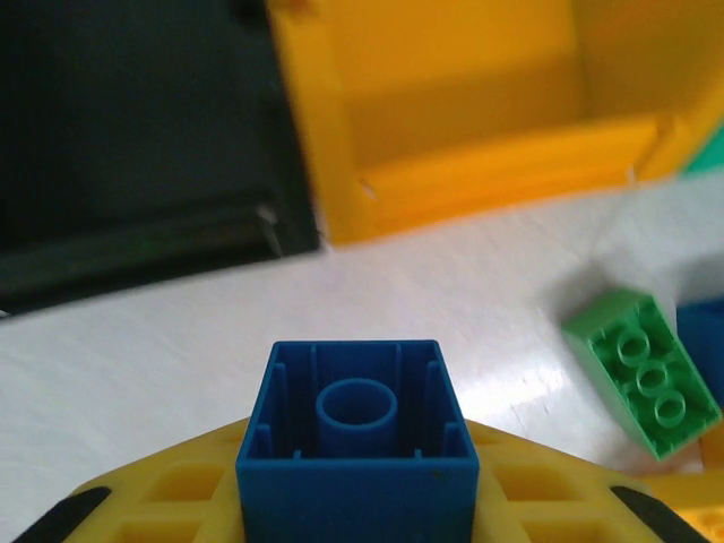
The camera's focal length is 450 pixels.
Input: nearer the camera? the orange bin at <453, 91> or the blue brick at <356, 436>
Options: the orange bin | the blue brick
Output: the blue brick
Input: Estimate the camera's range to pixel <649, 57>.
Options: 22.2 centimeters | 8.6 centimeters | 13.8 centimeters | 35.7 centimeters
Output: 13.8 centimeters
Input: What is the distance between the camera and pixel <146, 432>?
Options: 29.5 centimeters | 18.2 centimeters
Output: 18.2 centimeters
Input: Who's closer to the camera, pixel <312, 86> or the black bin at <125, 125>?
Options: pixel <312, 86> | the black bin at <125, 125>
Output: pixel <312, 86>
